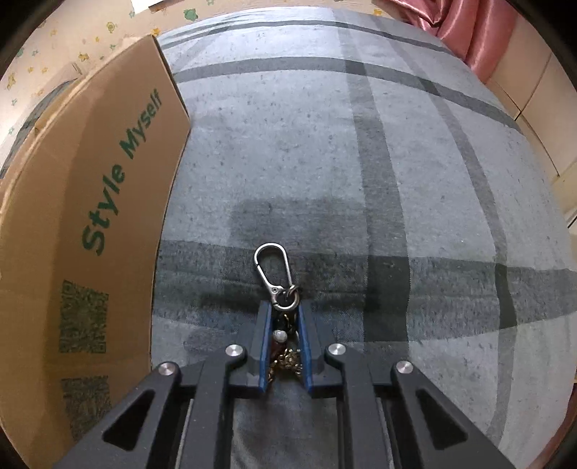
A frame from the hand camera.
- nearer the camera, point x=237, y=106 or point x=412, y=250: Point x=412, y=250
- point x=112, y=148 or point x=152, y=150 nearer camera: Point x=112, y=148
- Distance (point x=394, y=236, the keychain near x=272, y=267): 80 mm
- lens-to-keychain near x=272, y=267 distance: 132 mm
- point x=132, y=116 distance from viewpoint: 94 mm
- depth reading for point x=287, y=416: 100 mm
